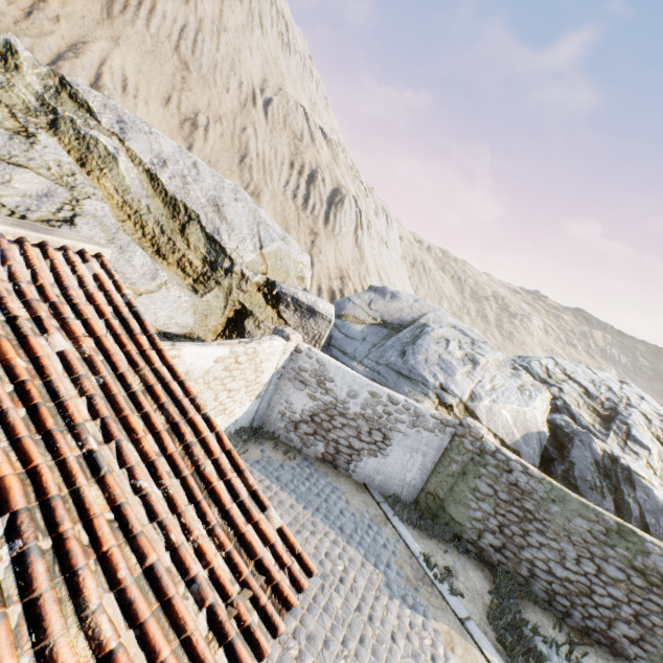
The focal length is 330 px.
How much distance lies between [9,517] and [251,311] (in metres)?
9.12

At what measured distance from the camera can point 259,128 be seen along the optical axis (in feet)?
122

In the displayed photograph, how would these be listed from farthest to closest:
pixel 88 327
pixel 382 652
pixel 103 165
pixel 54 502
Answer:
pixel 103 165, pixel 382 652, pixel 88 327, pixel 54 502

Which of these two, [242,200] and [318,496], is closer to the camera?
[318,496]

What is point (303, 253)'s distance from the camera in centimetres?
1580

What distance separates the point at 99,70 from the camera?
25254mm

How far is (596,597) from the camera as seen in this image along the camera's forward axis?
8226 millimetres

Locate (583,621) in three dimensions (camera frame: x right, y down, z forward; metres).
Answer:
(6.30, 7.26, 8.33)

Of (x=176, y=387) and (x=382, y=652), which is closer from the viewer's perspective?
(x=176, y=387)

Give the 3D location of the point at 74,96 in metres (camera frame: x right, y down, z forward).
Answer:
(-7.51, -6.87, 9.83)

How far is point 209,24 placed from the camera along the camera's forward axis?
38.7 m

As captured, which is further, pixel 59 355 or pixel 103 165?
pixel 103 165

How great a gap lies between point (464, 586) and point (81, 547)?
30.0 feet

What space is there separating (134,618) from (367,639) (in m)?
5.74

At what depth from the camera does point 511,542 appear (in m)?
8.92

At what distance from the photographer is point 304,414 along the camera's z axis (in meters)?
10.2

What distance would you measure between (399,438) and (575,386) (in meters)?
12.7

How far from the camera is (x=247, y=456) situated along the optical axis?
8998 millimetres

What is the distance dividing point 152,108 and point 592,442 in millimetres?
36773

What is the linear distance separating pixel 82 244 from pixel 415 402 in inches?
343

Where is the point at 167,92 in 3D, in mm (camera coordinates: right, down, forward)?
(-14745, -21540, 30266)

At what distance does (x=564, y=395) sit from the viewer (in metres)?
15.4

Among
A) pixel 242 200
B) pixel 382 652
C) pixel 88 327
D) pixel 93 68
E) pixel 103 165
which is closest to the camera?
pixel 88 327
